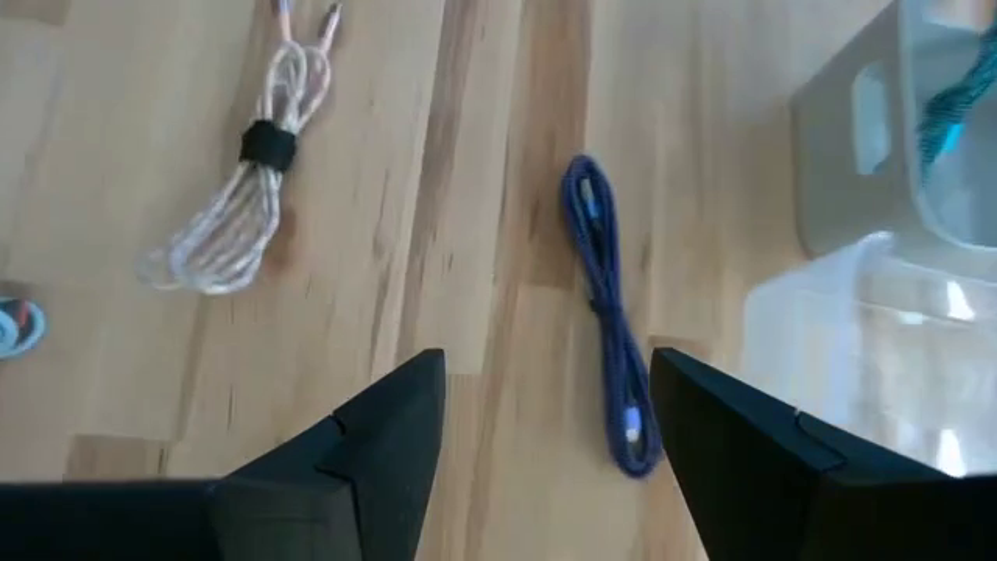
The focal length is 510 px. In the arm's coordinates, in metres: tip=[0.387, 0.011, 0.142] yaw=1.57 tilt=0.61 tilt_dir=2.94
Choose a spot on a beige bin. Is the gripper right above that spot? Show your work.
Beige bin: pixel (908, 56)
Where the gripper would land: (486, 386)
Gap right in the image ≈ 0.190 m
Gap up in the image ≈ 0.152 m
Image right, in the arm's axes = (cos(yaw), sin(yaw)) = (cos(1.57), sin(1.57)) = (0.001, 1.000)
Image up, in the arm's axes = (-sin(yaw), cos(yaw)) = (-1.000, 0.001)
Move = gap right · image right + gap up · image up = 0.190 · (0.001, 1.000) + 0.152 · (-1.000, 0.001) = (-0.152, 0.190) m
New position = tip + move = (0.387, 0.011) + (-0.152, 0.190) = (0.235, 0.201) m
Distance to move = √((-0.152)² + 0.190²) = 0.243 m
Lined up (within 0.02 m)? 0.243 ≥ 0.02, so no
